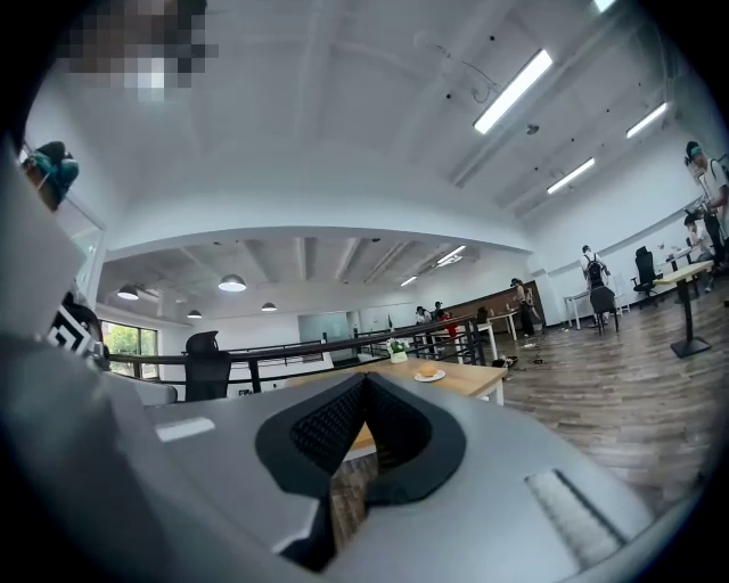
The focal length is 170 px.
Looking at the point at column 341, row 211 and the point at column 207, row 271, the camera sits closer to the point at column 341, row 211.
The camera sees the point at column 455, row 178 at a depth of 2.7 m.
Compared with the point at column 239, row 199, the point at column 243, row 345 is farther from the lens by 3.6 m.
Judging by eye, the point at column 392, row 199 is 2.1 m from the camera.
